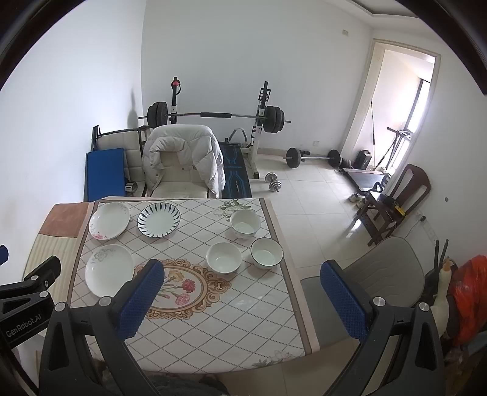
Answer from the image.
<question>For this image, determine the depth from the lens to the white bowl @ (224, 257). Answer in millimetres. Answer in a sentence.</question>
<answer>From where the picture was taken, the white bowl @ (224, 257) is about 631 millimetres away.</answer>
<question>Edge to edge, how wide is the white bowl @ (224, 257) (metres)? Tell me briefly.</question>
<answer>The white bowl @ (224, 257) measures 0.117 metres across.</answer>
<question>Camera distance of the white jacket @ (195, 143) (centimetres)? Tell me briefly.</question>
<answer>The white jacket @ (195, 143) is at a depth of 115.2 centimetres.</answer>
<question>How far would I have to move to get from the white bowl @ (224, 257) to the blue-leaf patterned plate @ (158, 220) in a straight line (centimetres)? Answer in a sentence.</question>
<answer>Taking depth into account, the white bowl @ (224, 257) and the blue-leaf patterned plate @ (158, 220) are 30.9 centimetres apart.</answer>
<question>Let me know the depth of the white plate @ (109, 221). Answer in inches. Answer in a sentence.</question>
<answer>The distance between the lens and the white plate @ (109, 221) is 25.7 inches.</answer>
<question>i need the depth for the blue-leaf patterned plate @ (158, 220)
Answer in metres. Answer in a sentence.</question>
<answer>The blue-leaf patterned plate @ (158, 220) lies at roughly 0.701 metres from the camera.</answer>
